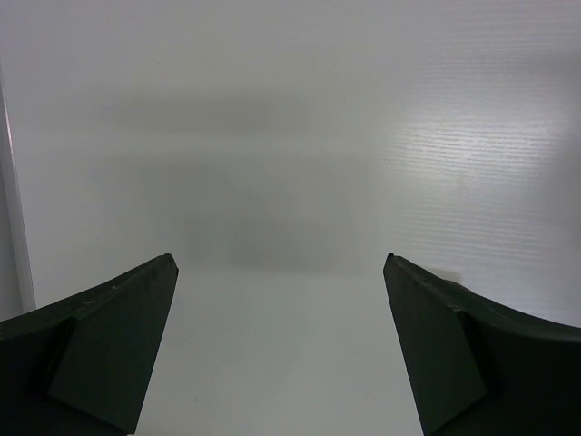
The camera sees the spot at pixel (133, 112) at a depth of 11.6 inches.
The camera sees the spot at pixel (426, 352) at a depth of 4.0 inches.
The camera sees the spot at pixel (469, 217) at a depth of 10.6 inches.
